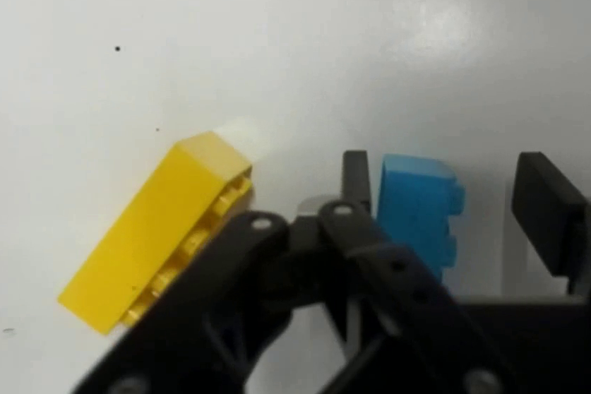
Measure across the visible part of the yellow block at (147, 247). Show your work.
True span ≈ 6.9 cm
Edges: (88, 323), (229, 145)
Apparent span = √((229 - 88)² + (323 - 145)²) = 227 px
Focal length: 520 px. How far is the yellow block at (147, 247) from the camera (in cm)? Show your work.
Depth = focal length × true span / apparent span = 520 × 6.9 / 227 = 15.8 cm
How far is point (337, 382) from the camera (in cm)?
7.9
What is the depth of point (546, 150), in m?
0.172
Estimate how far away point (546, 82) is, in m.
0.169
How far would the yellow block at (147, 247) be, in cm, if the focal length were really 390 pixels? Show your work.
Depth = focal length × true span / apparent span = 390 × 6.9 / 227 = 11.9 cm
